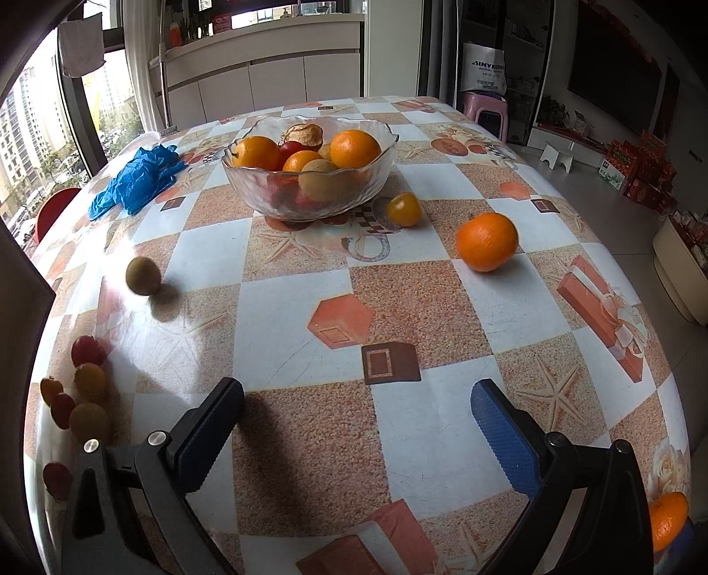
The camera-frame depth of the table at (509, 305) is 140 mm.
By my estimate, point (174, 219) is 195 mm from the camera.
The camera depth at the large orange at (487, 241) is 131 mm.
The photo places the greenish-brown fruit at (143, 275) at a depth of 130 mm.
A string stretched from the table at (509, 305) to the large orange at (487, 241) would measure 40 mm.
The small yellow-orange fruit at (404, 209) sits 168 mm from the camera.
